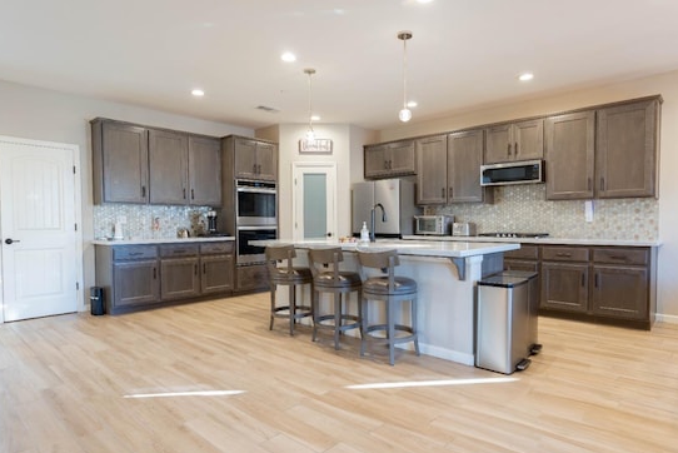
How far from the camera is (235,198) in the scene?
6288mm

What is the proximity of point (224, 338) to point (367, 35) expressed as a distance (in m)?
3.19

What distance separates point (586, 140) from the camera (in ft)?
15.1

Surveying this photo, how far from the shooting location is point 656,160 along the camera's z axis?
165 inches

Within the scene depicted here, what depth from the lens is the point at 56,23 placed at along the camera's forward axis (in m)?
3.39

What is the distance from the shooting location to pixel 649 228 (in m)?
4.44

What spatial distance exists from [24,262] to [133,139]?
1.98 m

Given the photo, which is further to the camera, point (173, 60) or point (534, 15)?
point (173, 60)

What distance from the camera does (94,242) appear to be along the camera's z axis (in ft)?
17.5

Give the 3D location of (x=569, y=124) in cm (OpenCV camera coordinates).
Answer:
(278, -122, 472)

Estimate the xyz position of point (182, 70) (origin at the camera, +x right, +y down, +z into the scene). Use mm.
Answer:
(-1697, -1687, 4442)

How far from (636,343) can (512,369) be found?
5.33ft

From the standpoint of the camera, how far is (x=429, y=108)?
5.86 metres

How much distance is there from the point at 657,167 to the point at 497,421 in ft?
12.0

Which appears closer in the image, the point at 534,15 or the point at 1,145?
the point at 534,15

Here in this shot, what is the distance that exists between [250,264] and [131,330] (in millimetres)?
2247

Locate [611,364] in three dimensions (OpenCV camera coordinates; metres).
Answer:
(2.20, 1.12, 3.10)

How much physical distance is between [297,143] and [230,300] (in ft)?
9.22

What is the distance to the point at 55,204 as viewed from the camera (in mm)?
5156

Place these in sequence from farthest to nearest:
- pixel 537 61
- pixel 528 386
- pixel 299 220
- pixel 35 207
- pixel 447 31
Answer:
pixel 299 220 > pixel 35 207 > pixel 537 61 > pixel 447 31 > pixel 528 386

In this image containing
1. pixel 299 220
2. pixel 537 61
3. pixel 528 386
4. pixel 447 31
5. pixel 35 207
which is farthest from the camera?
pixel 299 220

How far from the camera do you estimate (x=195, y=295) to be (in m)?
5.77

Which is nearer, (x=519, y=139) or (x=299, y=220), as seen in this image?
(x=519, y=139)
